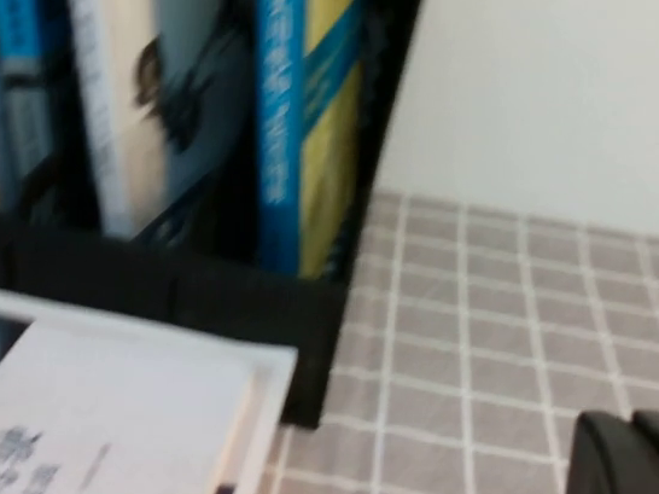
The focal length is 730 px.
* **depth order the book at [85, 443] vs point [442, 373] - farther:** point [442, 373]
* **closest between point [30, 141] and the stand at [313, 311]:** stand at [313, 311]
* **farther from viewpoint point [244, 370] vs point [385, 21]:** point [385, 21]
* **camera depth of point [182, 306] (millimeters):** 353
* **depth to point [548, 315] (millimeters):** 499
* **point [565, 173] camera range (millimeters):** 584
